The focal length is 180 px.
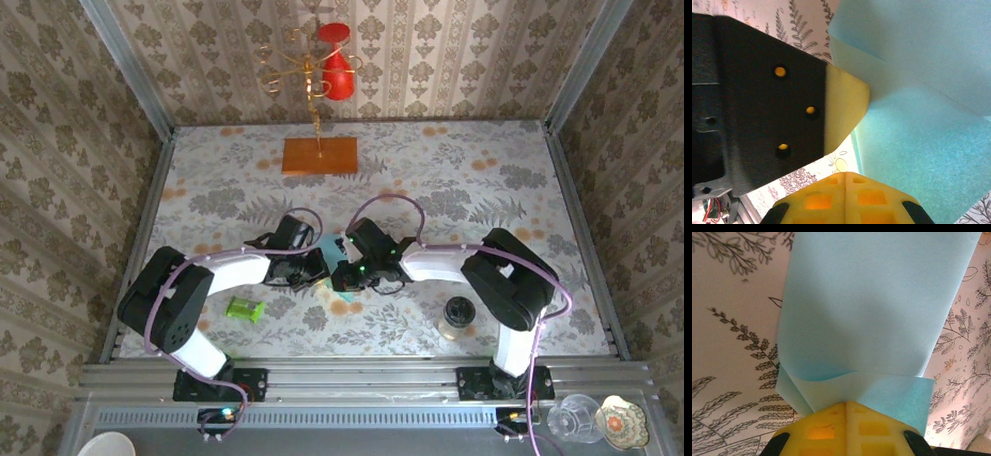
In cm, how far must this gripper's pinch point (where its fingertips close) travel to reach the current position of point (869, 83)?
5.3

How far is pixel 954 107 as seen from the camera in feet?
0.246

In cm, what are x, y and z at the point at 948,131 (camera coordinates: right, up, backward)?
(4.5, -0.8, -7.8)

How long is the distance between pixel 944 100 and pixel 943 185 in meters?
0.038

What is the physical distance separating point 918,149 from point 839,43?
0.072m

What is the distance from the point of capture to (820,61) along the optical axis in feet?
0.202

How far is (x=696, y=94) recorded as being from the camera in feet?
0.172

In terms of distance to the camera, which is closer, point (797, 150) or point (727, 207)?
point (797, 150)

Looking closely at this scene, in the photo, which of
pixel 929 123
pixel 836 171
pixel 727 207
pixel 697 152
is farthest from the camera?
pixel 727 207

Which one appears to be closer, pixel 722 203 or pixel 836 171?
pixel 836 171

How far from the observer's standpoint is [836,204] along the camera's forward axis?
62 millimetres

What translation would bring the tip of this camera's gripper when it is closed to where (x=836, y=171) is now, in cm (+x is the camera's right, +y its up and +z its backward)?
(-0.6, -0.5, -3.1)

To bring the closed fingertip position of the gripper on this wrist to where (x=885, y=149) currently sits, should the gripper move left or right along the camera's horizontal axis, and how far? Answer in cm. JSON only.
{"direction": "right", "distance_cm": 2.2}

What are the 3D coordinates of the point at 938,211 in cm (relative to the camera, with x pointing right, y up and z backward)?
(4.5, -4.6, -8.4)

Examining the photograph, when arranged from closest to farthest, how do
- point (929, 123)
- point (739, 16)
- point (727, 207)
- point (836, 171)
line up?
point (929, 123), point (836, 171), point (739, 16), point (727, 207)

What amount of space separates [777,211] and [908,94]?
7.2 cm

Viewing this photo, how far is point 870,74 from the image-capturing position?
9.7 cm

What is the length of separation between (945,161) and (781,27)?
14.1 centimetres

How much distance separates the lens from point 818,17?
0.377ft

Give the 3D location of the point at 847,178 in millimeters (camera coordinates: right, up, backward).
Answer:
(2, -30, -83)

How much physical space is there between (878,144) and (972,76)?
0.053 meters

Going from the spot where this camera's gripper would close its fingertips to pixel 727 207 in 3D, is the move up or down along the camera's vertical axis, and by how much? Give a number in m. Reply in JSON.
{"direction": "down", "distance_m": 0.105}

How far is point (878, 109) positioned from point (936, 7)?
0.170ft

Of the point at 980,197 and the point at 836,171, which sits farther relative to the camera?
the point at 836,171

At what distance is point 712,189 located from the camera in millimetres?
64

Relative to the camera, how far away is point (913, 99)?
0.085 metres

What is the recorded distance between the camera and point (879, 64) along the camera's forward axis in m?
0.093
